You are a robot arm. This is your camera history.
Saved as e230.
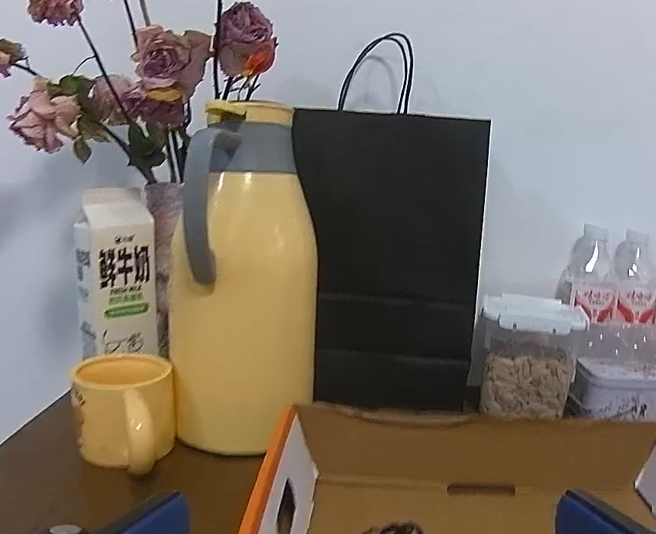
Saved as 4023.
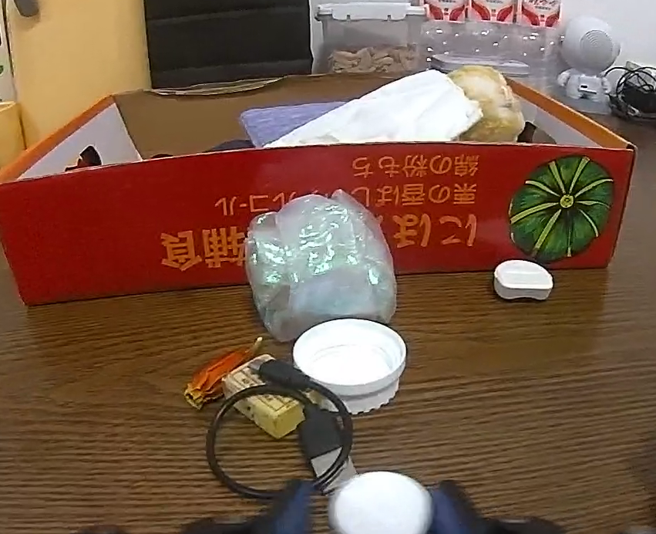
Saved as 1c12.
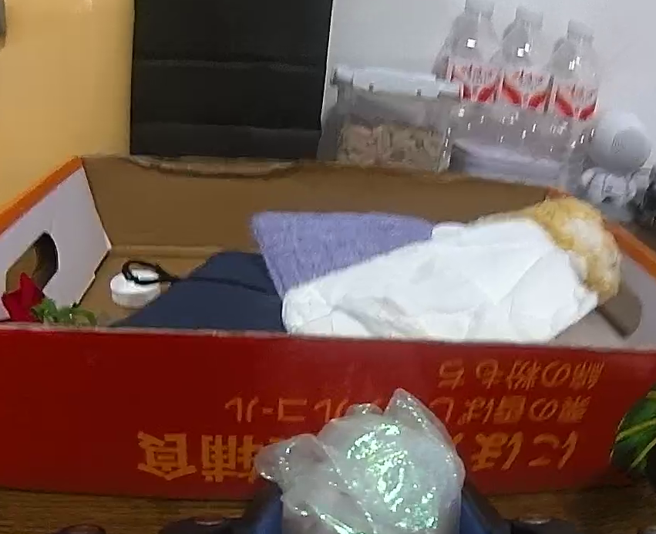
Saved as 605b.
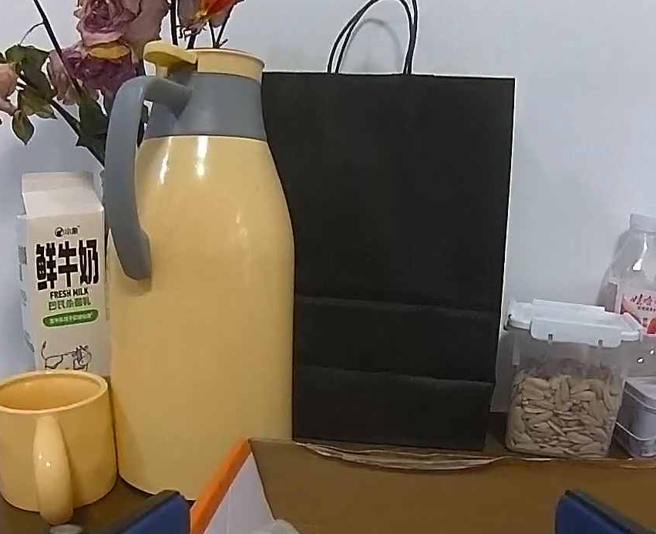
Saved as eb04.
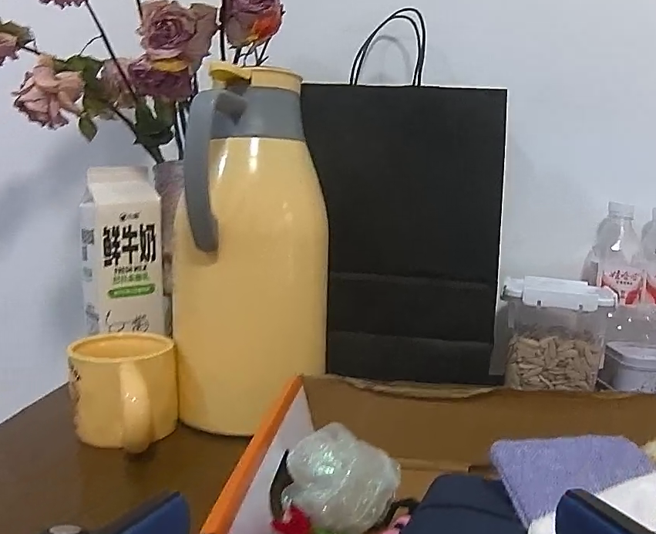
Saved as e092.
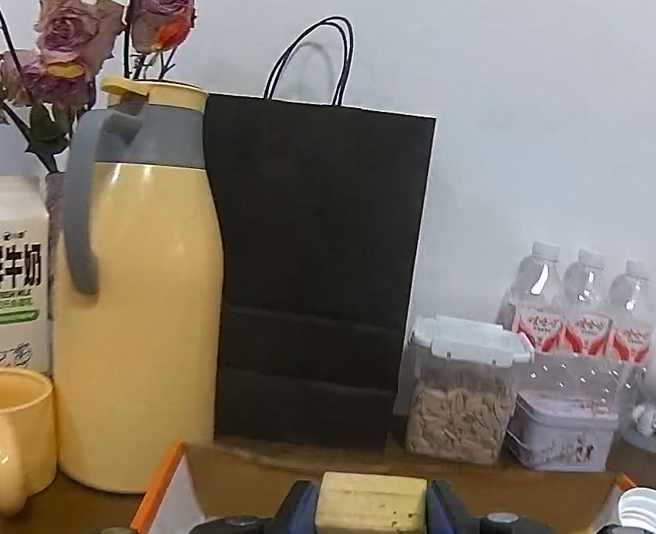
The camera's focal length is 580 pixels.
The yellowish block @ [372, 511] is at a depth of 132 mm.
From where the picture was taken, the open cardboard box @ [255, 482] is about 364 mm away.
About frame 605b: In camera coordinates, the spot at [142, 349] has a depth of 366 mm.
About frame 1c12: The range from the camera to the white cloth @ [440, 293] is 212 mm.
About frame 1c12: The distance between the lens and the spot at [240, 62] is 510 mm.
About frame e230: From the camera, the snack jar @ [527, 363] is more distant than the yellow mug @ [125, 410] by 160 mm.
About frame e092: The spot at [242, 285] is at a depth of 543 mm.
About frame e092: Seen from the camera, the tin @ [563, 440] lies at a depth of 533 mm.
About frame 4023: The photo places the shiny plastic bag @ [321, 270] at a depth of 219 mm.
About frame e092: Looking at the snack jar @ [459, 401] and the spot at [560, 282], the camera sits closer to the snack jar @ [459, 401].
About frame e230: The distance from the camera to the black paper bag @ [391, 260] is 612 mm.
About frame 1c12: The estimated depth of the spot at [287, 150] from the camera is 540 mm.
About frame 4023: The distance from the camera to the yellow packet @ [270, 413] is 187 mm.
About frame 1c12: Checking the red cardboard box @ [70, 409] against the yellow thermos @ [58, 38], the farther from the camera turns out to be the yellow thermos.
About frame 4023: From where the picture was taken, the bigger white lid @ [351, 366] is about 200 mm away.
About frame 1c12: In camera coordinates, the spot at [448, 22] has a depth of 610 mm.
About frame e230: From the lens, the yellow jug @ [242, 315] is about 483 mm away.
